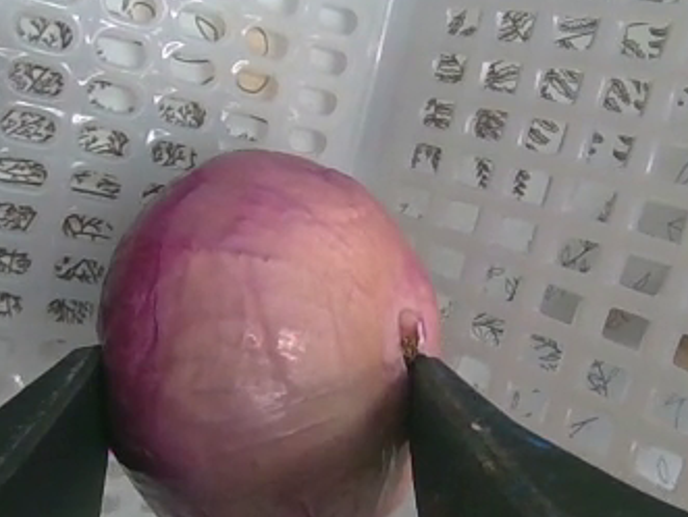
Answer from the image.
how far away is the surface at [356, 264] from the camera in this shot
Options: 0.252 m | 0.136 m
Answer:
0.136 m
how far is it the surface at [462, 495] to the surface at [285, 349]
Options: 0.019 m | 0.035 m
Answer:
0.035 m
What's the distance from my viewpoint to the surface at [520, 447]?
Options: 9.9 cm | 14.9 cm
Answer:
9.9 cm
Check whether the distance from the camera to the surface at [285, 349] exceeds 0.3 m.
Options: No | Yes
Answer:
No
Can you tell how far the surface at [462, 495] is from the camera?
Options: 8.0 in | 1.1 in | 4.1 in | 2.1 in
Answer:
4.1 in
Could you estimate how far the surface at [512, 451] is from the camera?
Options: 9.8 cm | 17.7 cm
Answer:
9.8 cm
